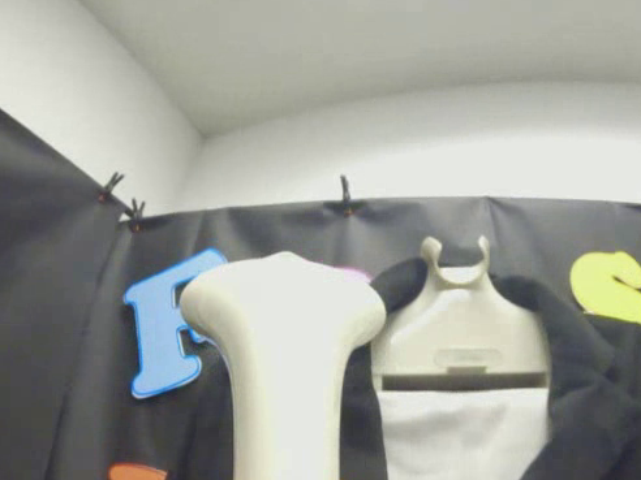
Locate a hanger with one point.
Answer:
(460, 333)

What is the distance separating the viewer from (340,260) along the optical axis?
2.972 ft

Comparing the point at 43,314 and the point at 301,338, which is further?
the point at 43,314

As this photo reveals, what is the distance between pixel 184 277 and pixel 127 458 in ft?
1.46

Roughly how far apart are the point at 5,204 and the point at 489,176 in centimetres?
134.9

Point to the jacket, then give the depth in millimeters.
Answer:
[607, 470], 160 millimeters

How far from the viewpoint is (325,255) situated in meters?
0.92

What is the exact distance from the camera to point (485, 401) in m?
0.23

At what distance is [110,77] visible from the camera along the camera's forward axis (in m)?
1.51

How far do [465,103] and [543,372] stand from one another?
5.630 ft

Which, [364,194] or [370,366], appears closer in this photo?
[370,366]

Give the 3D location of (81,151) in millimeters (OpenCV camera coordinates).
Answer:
(-862, -423, 1350)

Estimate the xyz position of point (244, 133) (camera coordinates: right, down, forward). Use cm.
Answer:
(-38.5, -65.9, 213.2)

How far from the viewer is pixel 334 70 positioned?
1.84 meters

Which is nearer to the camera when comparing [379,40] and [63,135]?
[63,135]

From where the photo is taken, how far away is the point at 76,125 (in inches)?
52.16

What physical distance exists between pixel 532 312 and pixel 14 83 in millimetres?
1544

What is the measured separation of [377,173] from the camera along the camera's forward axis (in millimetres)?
1519

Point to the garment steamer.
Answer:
(282, 457)

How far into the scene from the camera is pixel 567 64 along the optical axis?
1536 millimetres
